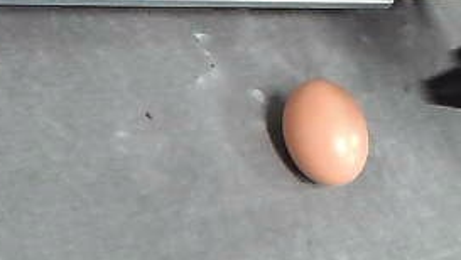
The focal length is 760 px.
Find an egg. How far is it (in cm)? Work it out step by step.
Position in the image: (325, 130)
Endpoints: (325, 81), (325, 184)
Size in pixels = 184 − 81 = 103 px
Physical size ≈ 5.5 cm
Distance from the camera = focal length × physical size / size in pixels = 760 × 5.5 / 103 = 40.6 cm
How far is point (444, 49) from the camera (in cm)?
53.7
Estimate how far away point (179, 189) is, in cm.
36.7
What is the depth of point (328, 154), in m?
0.395
